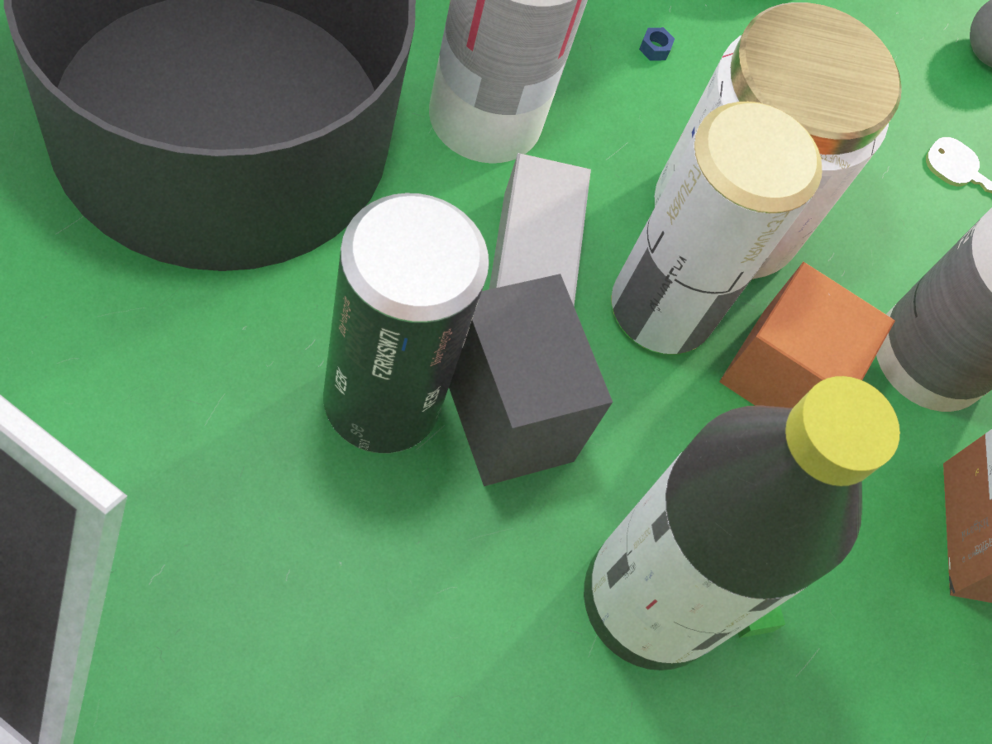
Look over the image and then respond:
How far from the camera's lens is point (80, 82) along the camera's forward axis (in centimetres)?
58.4

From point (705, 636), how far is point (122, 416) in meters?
0.26

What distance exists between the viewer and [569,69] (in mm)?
648

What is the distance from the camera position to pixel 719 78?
529 mm

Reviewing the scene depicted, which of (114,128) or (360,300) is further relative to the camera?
(114,128)

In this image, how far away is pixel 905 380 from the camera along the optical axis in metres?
0.59

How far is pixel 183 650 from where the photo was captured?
0.48 meters

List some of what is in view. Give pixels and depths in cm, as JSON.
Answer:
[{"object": "block", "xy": [806, 341], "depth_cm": 54.0}, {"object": "key", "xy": [956, 164], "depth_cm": 66.4}]

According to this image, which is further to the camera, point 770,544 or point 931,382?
point 931,382

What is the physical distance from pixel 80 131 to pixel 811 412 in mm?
310

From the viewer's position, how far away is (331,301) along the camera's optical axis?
0.56 meters

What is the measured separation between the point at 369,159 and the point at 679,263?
148 millimetres

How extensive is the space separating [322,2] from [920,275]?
0.34 metres

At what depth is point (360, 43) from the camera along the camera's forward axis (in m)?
0.61

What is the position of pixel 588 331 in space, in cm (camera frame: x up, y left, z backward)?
(2.0, -4.4, -58.0)

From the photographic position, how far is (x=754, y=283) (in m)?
0.61

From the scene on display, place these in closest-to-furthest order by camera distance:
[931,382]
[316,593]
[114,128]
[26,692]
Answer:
[26,692], [114,128], [316,593], [931,382]

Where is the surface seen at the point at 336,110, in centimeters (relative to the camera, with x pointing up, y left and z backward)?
(13.2, 8.0, -60.4)
